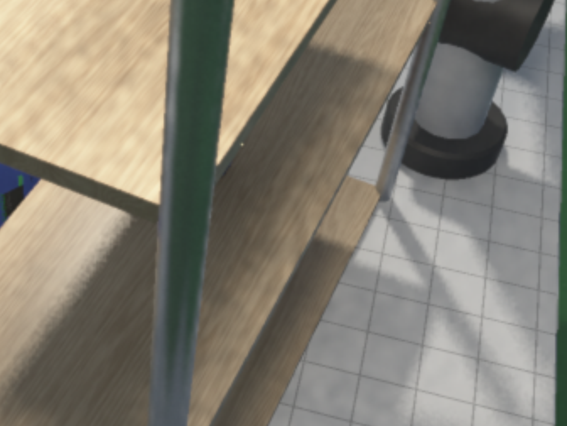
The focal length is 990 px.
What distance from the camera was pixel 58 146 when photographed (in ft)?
1.120

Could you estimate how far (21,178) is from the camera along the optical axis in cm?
70.0

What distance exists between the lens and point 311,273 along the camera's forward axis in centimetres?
89.8

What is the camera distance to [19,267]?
0.579m

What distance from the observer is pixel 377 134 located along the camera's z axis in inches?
41.58

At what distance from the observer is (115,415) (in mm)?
519

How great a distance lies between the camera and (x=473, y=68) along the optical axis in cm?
94.9

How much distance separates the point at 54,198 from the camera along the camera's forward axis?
0.622 m

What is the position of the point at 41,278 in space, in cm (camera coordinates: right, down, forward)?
(-14.4, 3.8, 57.6)

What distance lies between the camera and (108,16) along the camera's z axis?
0.397 metres

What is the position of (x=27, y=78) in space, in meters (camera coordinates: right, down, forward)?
(-0.096, -0.051, 0.364)
